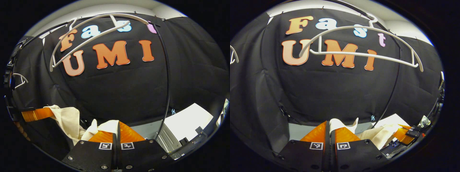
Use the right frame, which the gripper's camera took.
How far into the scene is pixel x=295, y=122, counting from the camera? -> 967 mm
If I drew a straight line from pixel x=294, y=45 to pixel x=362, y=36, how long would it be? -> 783 mm
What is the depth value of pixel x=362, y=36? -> 726 mm
